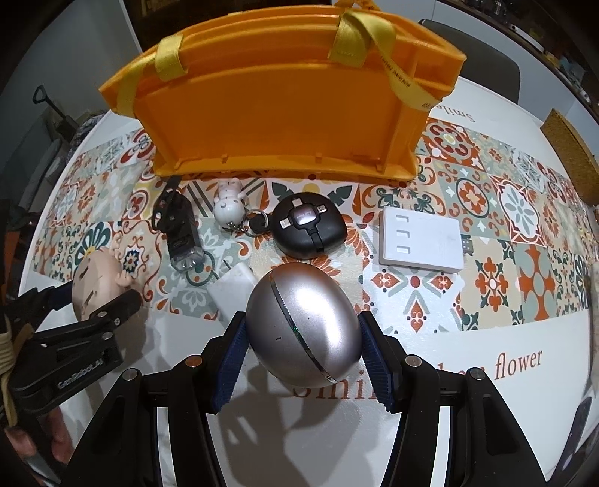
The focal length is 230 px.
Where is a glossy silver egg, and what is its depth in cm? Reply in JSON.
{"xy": [304, 333], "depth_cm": 9.3}
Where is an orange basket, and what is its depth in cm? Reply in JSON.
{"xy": [261, 97], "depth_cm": 13.8}
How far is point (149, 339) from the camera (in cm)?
16.5
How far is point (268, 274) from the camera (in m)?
0.110
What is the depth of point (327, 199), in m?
0.178
